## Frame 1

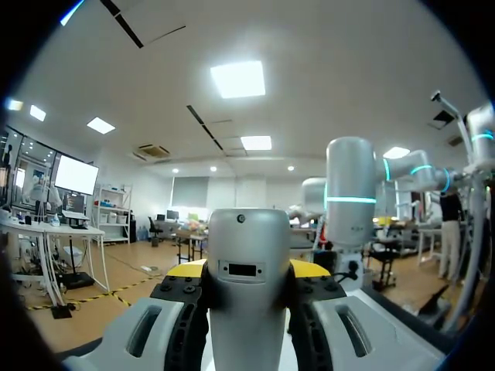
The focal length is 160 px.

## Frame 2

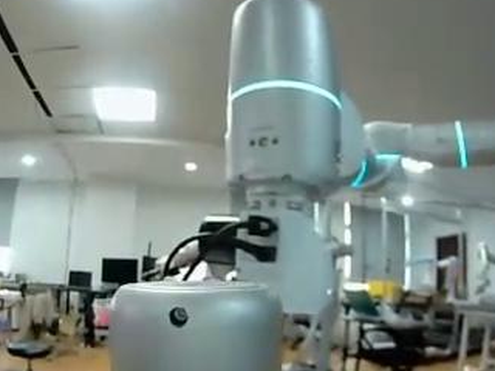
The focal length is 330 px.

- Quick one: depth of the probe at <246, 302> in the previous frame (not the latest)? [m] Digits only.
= 0.07
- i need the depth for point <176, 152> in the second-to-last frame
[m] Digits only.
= 3.88
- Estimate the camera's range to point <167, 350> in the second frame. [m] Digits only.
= 0.07
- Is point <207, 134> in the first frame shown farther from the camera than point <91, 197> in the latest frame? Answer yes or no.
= no
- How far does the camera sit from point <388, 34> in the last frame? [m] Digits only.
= 2.09
